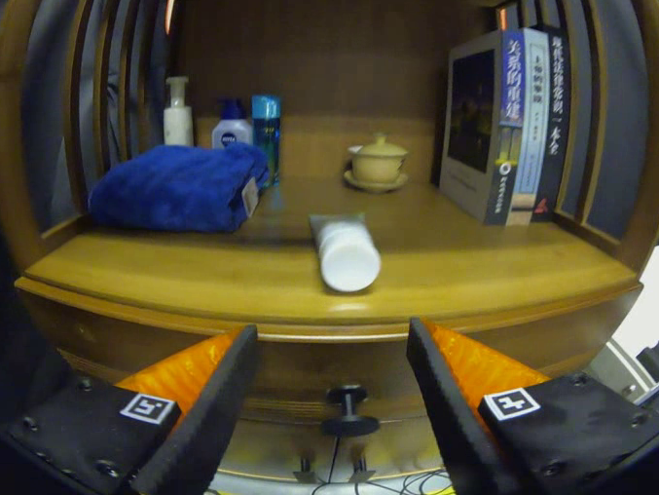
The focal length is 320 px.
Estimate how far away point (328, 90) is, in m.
0.468
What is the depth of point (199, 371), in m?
0.095
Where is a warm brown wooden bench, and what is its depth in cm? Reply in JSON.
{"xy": [171, 279], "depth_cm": 20.6}
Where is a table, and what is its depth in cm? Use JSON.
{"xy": [462, 279], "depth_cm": 21.8}
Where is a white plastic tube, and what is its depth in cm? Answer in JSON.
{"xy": [347, 251], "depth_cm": 19.1}
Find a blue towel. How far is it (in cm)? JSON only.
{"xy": [177, 187], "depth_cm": 26.9}
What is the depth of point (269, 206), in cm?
37.0
